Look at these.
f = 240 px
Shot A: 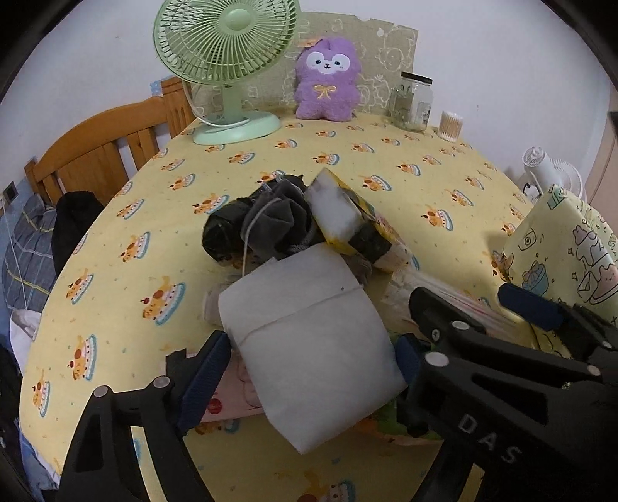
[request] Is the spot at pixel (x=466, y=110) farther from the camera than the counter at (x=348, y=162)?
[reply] yes
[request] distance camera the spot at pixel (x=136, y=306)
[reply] 14.2 centimetres
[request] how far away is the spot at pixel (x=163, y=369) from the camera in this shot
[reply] 11.5 centimetres
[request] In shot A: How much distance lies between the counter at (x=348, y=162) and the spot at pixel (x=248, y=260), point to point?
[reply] 21.5 centimetres
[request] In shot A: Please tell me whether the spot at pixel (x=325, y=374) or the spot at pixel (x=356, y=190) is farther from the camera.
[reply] the spot at pixel (x=356, y=190)
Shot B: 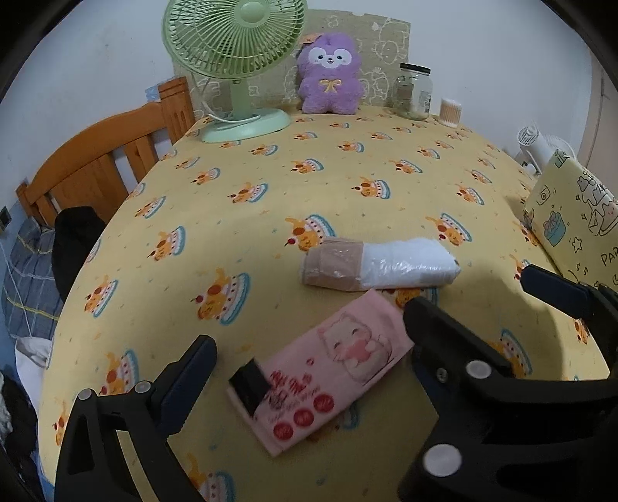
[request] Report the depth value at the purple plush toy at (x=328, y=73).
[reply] 36.1 centimetres
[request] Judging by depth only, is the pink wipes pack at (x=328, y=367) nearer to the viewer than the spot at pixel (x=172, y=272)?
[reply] yes
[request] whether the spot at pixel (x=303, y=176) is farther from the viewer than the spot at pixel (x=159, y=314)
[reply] yes
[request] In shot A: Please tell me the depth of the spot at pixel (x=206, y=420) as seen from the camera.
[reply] 9.4 centimetres
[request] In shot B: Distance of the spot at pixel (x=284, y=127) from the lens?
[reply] 36.1 centimetres
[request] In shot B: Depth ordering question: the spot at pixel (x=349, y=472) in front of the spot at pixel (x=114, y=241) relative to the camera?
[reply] yes
